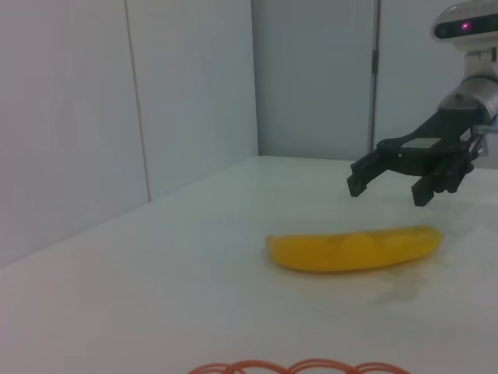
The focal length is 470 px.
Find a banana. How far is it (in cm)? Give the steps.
Pixel: (354, 248)
Edges: (268, 255), (439, 245)
Apparent size = √((439 − 268)² + (255 − 245)²) = 171 px
Physical size ≈ 17.5 cm
Distance from the camera = focal length × physical size / apparent size = 470 × 17.5 / 171 = 48.1 cm
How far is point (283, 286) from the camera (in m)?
0.45
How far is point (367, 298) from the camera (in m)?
0.42
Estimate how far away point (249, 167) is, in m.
0.90
